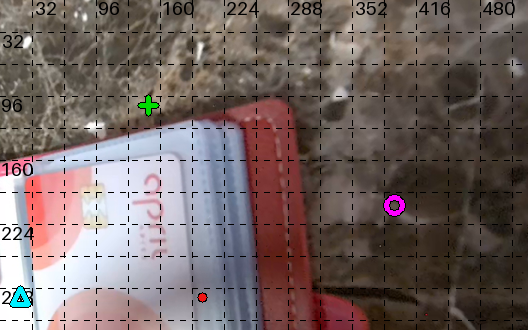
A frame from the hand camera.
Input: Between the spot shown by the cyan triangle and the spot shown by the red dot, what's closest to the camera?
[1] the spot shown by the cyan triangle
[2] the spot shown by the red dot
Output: [2]
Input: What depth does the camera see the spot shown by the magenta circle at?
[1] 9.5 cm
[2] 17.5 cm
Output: [1]
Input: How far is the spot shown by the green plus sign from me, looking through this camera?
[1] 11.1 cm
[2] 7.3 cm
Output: [1]
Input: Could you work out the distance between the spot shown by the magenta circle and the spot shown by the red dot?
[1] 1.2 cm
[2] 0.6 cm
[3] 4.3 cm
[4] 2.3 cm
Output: [3]
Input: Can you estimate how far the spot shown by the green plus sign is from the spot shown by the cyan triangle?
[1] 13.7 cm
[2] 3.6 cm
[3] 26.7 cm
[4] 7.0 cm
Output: [4]
